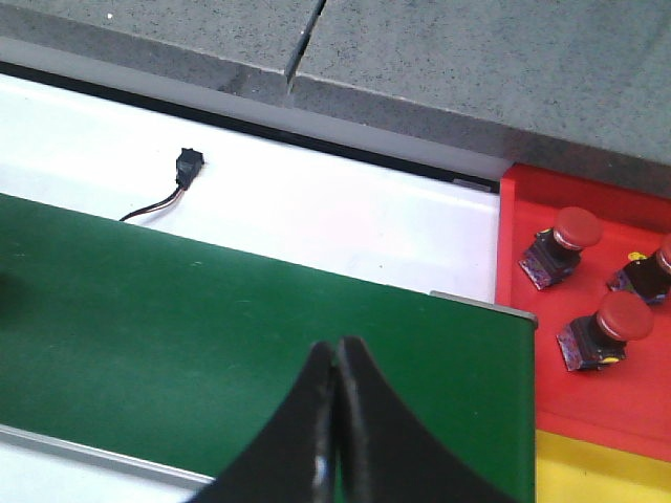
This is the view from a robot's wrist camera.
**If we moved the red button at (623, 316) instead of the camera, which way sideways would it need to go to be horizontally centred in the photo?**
Left.

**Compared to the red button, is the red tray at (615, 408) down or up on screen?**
Down.

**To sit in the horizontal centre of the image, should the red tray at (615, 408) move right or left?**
Left.

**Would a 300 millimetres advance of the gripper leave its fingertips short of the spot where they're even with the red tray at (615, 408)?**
No.

